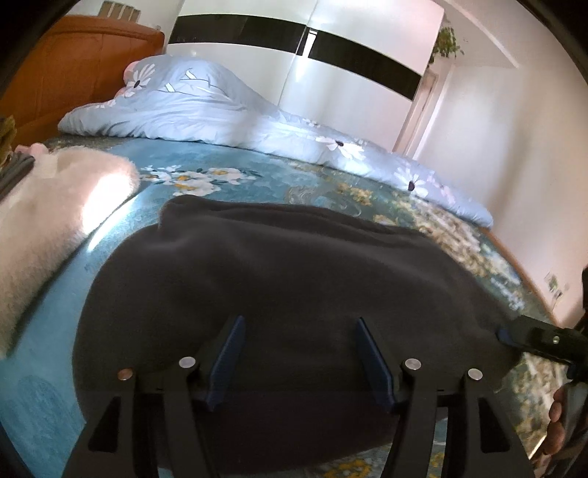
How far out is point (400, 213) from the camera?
1.567 feet

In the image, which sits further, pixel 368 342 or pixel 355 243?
pixel 355 243

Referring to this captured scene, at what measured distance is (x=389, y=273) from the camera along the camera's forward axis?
17.4 centimetres

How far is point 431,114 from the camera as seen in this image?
245.3 cm

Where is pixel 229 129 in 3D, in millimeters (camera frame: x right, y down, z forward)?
(-185, -349, 522)

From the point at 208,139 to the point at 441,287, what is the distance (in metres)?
0.596

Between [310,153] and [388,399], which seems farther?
[310,153]

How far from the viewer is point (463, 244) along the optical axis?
0.486 m

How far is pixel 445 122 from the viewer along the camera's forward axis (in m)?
2.150

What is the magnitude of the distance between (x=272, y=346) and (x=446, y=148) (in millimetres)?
3196

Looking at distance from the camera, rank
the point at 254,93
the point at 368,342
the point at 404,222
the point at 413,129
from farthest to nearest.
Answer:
the point at 413,129 → the point at 254,93 → the point at 404,222 → the point at 368,342

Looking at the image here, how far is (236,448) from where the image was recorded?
6.6 centimetres

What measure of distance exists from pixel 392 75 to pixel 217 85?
1.393m

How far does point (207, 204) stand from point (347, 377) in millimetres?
188

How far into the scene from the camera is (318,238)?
0.627ft

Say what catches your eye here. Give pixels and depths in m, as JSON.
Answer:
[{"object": "teal floral bed", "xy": [206, 177], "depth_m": 0.357}]

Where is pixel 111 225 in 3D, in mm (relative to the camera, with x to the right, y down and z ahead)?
(-220, -38, 198)

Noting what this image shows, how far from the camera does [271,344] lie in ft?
0.373
